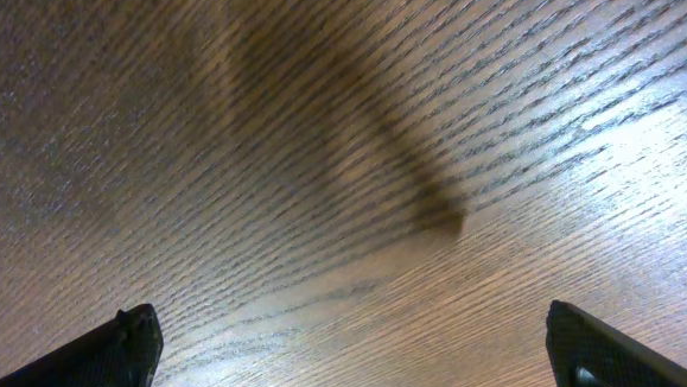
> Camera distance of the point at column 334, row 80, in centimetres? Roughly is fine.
I'd estimate 9cm.
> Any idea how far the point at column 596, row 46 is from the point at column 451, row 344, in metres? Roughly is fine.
0.11m
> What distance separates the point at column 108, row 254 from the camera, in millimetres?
It's roughly 128mm from the lens.
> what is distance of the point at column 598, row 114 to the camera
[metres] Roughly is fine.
About 0.10m.
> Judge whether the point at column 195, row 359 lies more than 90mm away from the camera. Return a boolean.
true
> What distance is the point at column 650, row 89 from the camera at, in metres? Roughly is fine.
It's 0.09m away.
